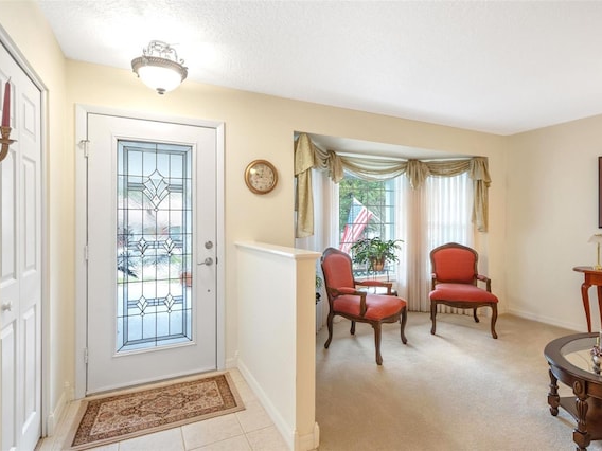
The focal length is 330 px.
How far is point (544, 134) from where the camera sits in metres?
3.94

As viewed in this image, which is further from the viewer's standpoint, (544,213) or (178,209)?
(544,213)

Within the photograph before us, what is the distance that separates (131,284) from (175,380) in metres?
0.84

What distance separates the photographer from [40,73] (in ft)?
6.17

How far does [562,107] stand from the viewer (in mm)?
3253

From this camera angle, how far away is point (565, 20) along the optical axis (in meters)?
1.84

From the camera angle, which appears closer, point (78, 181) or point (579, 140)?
point (78, 181)

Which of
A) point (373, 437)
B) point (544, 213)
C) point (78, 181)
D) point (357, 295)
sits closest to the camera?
point (373, 437)

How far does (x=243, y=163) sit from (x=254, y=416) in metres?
1.97

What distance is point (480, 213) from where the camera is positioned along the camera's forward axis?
423 cm

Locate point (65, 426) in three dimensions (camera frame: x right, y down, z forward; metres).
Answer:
(-1.46, 1.25, 2.11)

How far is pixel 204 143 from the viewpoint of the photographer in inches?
110

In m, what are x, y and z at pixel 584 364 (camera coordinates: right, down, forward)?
(1.67, 0.82, 1.86)

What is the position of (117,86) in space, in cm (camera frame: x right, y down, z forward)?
(-139, -106, 255)

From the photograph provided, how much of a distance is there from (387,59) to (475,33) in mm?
581

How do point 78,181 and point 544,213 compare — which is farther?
point 544,213

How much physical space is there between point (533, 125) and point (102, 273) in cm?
480

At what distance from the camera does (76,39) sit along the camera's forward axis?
7.17ft

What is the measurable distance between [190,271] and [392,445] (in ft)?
6.29

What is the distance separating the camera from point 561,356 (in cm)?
197

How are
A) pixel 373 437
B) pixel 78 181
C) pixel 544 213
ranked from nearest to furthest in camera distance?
pixel 373 437 < pixel 78 181 < pixel 544 213

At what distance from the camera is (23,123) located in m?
1.74

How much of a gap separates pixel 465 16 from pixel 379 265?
2.97 metres
